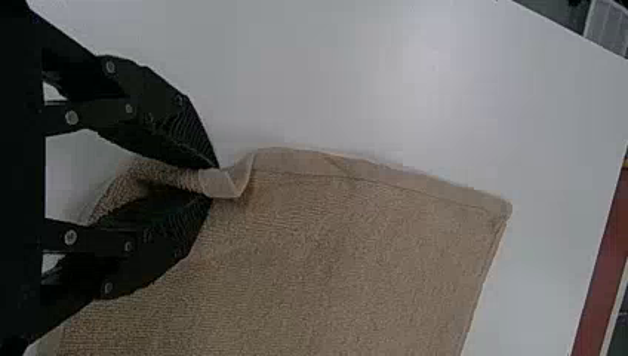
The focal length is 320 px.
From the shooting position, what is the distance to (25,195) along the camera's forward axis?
0.306ft

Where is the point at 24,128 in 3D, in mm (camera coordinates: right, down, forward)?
(-85, -14, 93)

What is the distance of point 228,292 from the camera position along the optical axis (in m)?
0.213

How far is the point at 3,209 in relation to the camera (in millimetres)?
91

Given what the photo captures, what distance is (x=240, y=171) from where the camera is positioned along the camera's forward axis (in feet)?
0.675

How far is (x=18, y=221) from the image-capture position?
0.303 ft

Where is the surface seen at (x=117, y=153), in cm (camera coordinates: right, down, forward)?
(-11.4, -1.3, 18.5)

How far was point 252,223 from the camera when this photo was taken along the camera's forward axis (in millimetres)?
216

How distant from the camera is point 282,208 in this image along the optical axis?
8.81 inches

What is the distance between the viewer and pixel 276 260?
225 millimetres

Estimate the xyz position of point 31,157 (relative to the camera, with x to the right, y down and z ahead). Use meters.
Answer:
(-0.083, -0.006, 0.094)

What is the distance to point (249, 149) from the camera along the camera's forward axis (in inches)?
8.41
